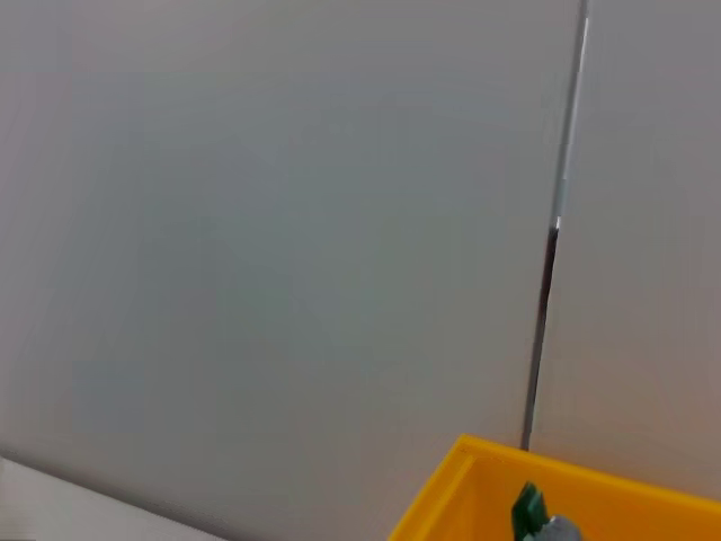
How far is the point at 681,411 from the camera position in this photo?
1.032 ft

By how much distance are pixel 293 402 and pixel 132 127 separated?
0.19 m

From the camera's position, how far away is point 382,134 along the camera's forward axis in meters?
0.34

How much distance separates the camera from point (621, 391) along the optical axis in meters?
0.32

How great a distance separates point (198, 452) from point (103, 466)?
91 mm

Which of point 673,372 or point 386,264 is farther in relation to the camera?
point 386,264

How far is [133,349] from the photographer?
0.45 meters

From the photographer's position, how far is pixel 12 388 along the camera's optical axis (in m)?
0.51

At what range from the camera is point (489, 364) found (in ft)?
1.15

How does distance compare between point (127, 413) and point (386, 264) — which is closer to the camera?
point (386, 264)

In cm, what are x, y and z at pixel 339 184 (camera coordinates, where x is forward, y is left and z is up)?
(36.1, 1.5, 4.6)

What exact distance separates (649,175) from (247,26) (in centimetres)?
21.4

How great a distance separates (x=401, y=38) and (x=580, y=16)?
8.2cm

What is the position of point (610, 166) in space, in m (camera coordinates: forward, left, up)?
(0.305, -0.108, 0.047)

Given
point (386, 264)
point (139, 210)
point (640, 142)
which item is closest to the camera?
point (640, 142)

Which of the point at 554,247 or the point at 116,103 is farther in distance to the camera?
the point at 116,103

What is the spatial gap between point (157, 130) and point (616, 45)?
25.3 centimetres

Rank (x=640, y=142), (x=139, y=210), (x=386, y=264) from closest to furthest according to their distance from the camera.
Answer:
(x=640, y=142) < (x=386, y=264) < (x=139, y=210)

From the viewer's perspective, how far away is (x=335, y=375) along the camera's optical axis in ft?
1.28

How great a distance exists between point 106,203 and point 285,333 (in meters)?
0.14

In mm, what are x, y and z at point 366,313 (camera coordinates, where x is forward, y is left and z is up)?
(372, 1, -23)

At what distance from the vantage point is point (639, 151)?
0.30m

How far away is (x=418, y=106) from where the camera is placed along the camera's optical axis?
334 millimetres
